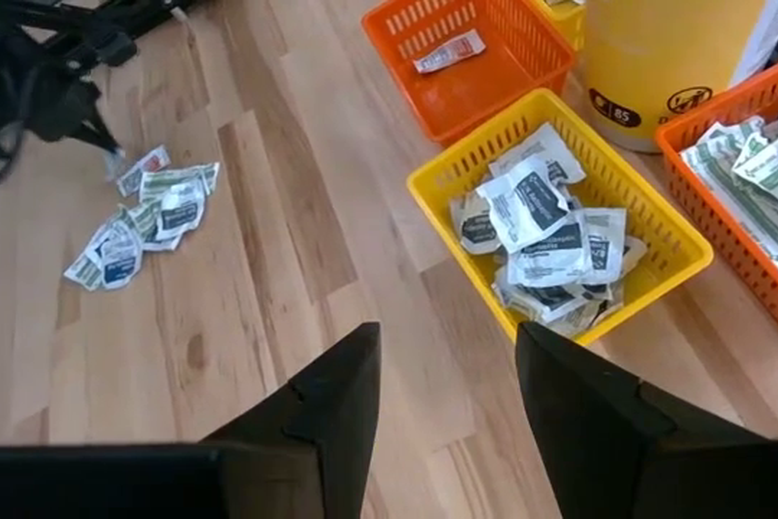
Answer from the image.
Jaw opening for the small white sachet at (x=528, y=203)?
0.05 meters

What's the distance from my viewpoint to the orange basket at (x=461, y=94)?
0.40 meters

